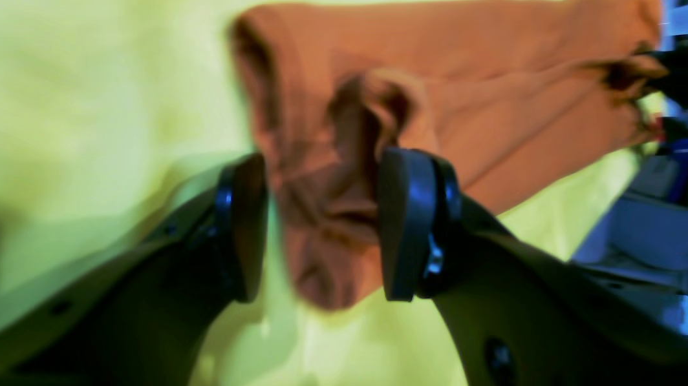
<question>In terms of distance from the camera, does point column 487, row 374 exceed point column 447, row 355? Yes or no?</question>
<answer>No.</answer>
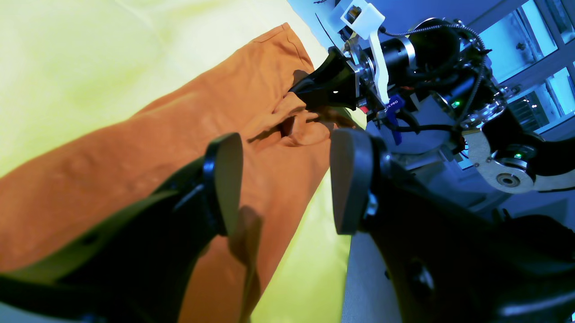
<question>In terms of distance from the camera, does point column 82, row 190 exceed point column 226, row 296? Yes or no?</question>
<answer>No.</answer>
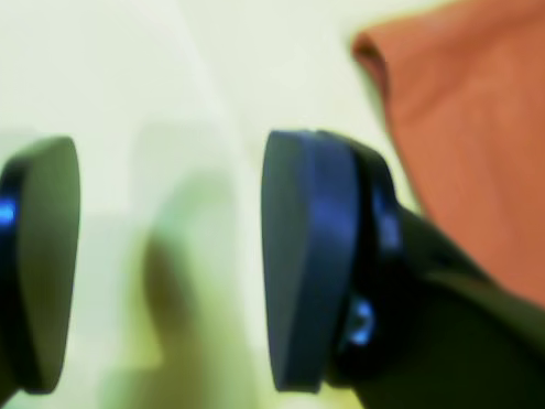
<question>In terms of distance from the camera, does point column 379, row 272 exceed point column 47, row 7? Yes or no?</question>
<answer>No.</answer>
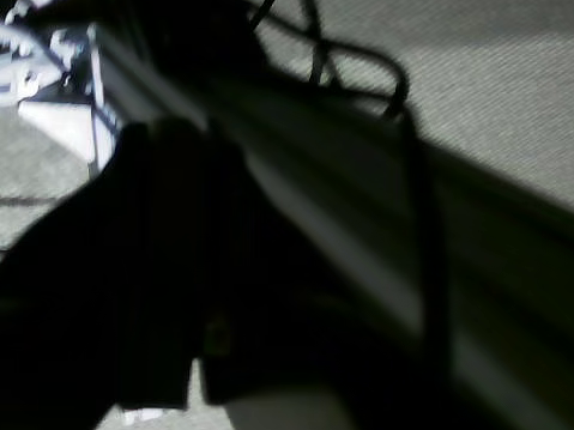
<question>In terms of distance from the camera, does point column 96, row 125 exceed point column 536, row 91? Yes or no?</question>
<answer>No.</answer>
